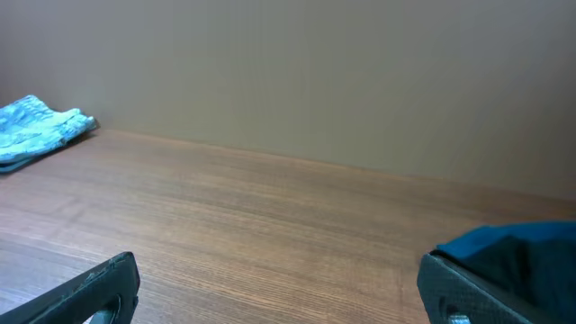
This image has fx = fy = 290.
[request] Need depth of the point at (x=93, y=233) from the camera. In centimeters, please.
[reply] That's 38.0 cm.
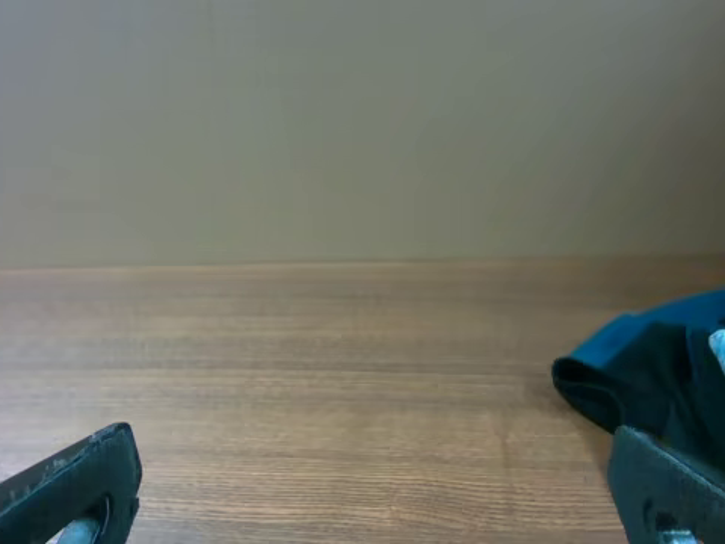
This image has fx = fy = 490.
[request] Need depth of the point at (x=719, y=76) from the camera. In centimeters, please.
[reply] That's 48.2 cm.
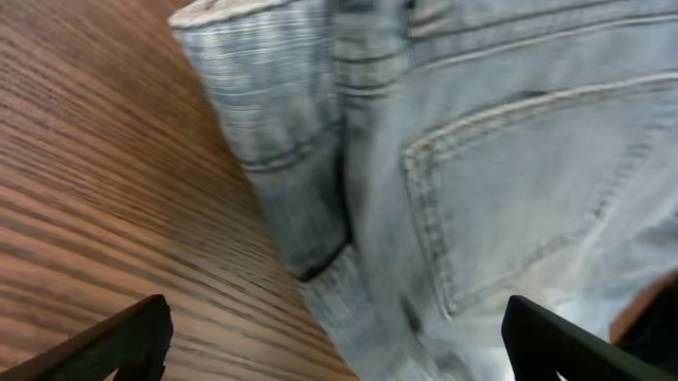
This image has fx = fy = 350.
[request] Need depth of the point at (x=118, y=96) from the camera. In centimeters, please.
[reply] That's 8.9 cm.
